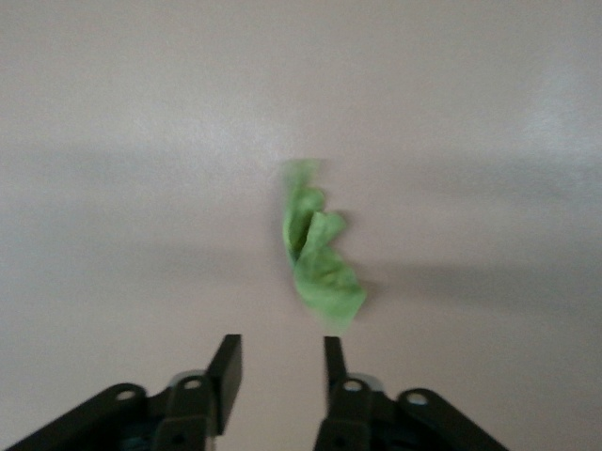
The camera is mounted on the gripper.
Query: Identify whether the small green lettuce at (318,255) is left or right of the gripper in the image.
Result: My answer: right.
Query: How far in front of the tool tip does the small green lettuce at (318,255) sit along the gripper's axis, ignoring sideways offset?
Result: 13.5cm forward.
